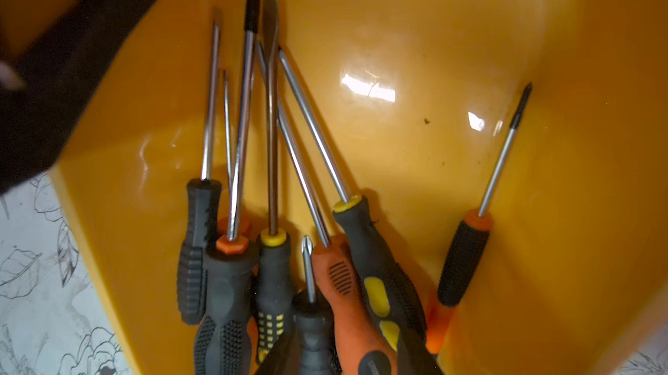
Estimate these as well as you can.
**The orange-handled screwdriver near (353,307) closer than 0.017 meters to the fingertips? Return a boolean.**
false

